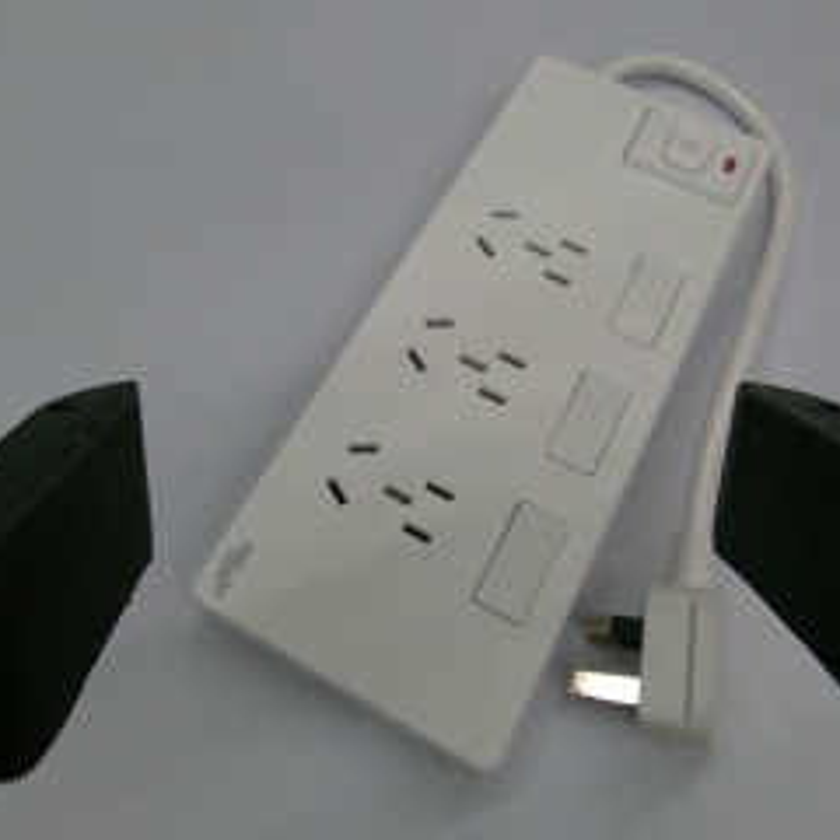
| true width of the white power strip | 8 cm |
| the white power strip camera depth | 19 cm |
